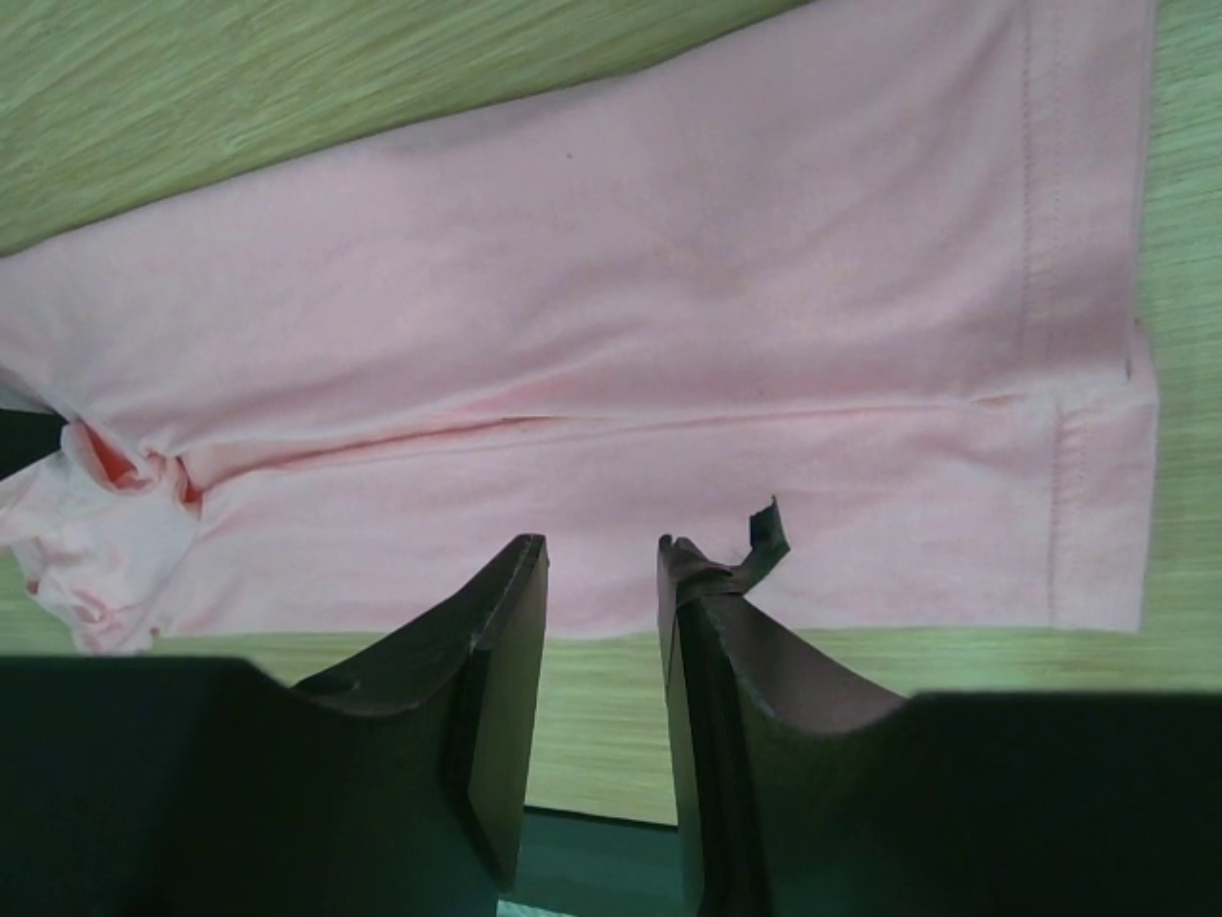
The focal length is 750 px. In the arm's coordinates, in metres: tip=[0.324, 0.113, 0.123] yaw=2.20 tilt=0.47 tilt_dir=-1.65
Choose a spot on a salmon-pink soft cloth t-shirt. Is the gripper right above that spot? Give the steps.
Salmon-pink soft cloth t-shirt: at (808, 262)
Spot straight below the gripper: (730, 337)
Gap right in the image ≈ 0.020 m
Gap up in the image ≈ 0.027 m
Image right, in the arm's axes = (cos(yaw), sin(yaw)) = (cos(2.20), sin(2.20)) = (-0.589, 0.808)
Image up, in the arm's axes = (-sin(yaw), cos(yaw)) = (-0.808, -0.589)
Move = gap right · image right + gap up · image up = 0.020 · (-0.589, 0.808) + 0.027 · (-0.808, -0.589) = (-0.034, 0.000) m
Target = tip + move = (0.324, 0.113) + (-0.034, 0.000) = (0.290, 0.113) m
Length of the move = √((-0.034)² + 0.000²) = 0.034 m
Lined up (within 0.02 m)? 0.034 ≥ 0.02, so no
